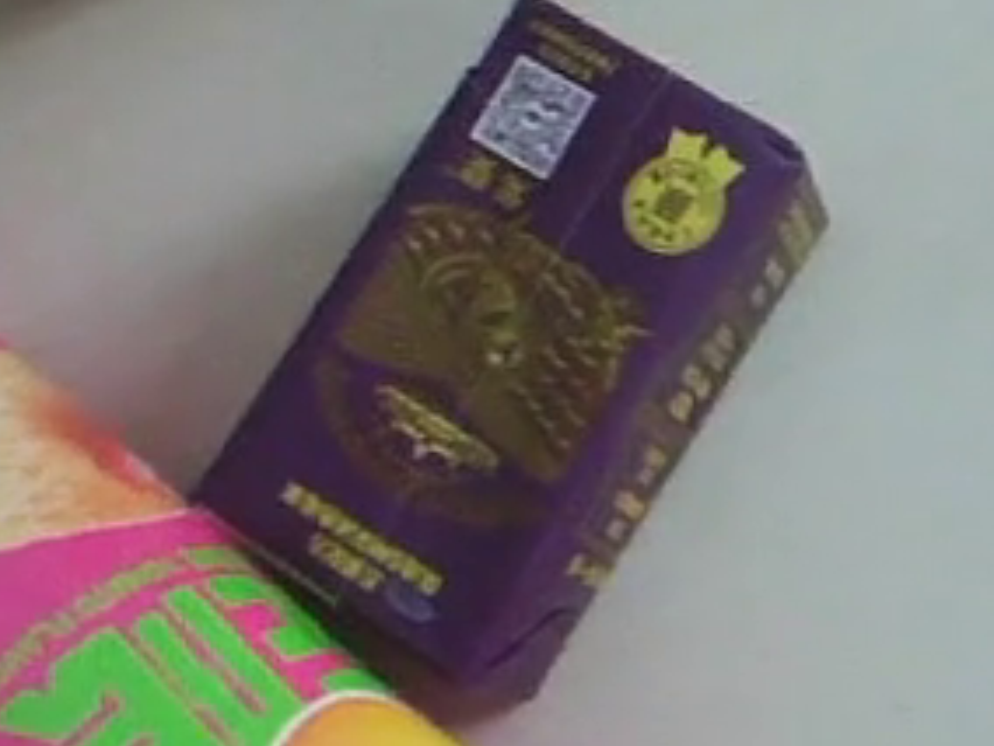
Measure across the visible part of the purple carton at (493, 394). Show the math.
Physical size ≈ 8.6 cm
Edges: (344, 623), (697, 84)
Size in the image = sqrt((697 - 344)^2 + (623 - 84)^2) = 644 px
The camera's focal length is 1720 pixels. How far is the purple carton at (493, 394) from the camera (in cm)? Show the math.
Distance from the camera = focal length * physical size / size in the image = 1720 * 8.6 / 644 = 23.0 cm
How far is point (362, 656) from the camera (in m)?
0.239
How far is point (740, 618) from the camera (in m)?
0.254
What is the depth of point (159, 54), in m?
0.292
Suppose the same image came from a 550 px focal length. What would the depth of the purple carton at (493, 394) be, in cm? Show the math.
Distance from the camera = focal length * physical size / size in the image = 550 * 8.6 / 644 = 7.3 cm
